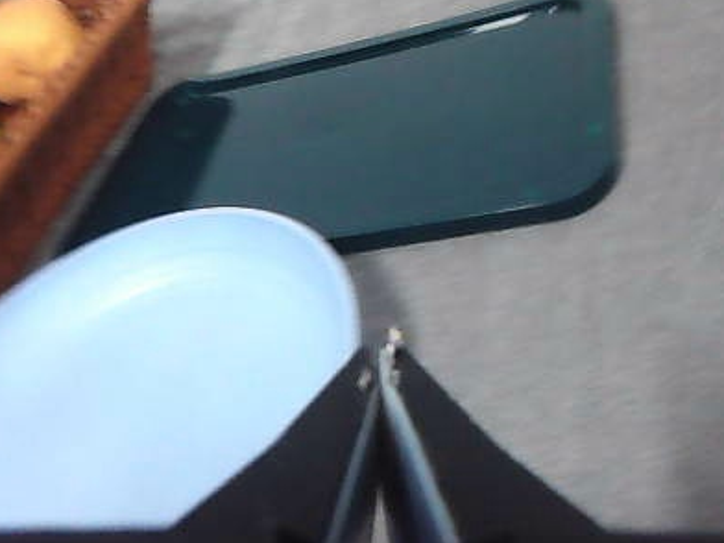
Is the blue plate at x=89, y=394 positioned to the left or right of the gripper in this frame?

Left.

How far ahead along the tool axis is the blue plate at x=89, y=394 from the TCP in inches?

6.8 in.

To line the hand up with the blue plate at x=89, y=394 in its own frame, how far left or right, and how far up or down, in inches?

Left 4.5 in and down 4.5 in.

